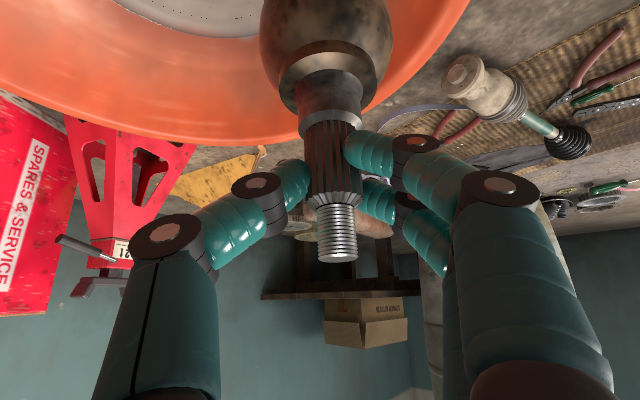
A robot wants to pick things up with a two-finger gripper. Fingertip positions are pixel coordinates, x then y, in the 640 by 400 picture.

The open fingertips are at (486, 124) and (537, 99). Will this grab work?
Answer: No

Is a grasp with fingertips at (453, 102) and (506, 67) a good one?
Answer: Yes

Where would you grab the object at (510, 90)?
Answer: [[460, 105], [514, 72]]

